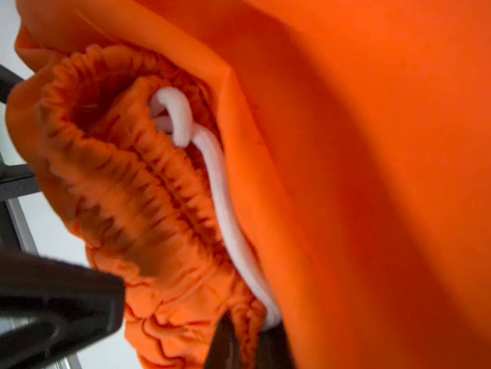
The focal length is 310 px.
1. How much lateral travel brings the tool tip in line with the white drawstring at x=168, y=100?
Left 2.0cm.
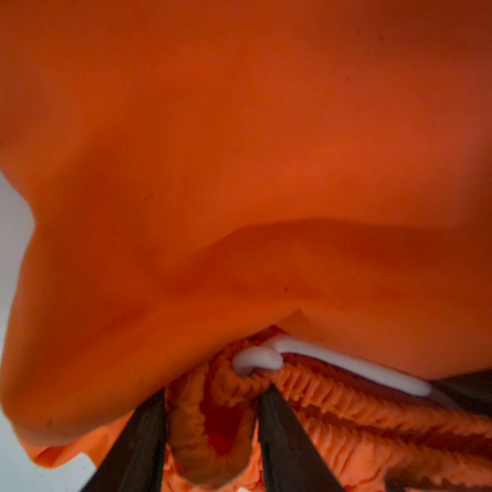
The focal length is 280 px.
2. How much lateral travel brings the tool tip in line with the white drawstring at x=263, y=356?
Right 1.6cm.
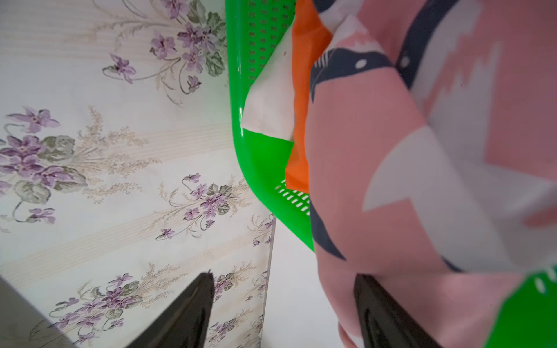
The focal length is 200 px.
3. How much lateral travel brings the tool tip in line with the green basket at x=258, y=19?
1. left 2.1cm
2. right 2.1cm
1
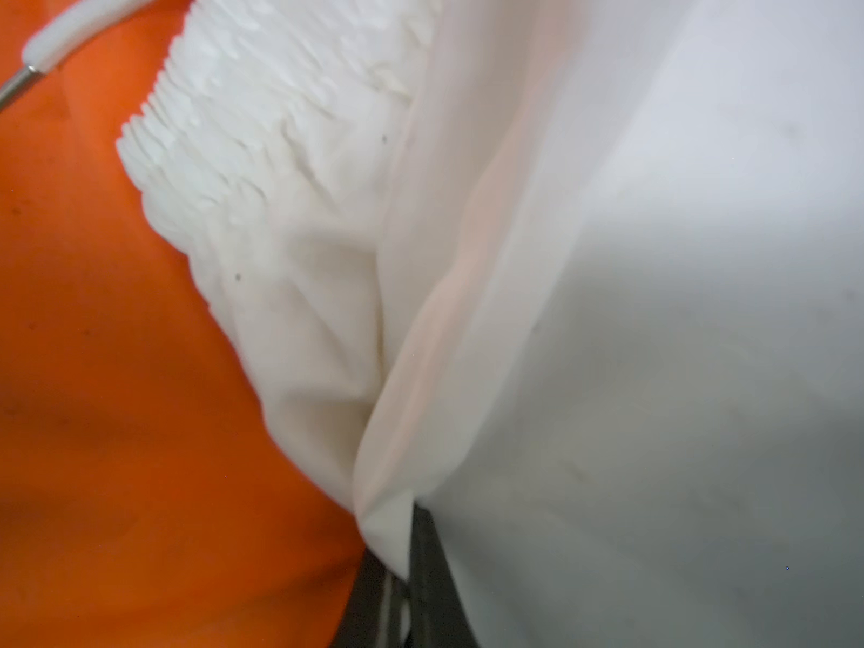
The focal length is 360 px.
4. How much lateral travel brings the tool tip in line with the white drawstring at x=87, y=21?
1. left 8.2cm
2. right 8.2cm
1
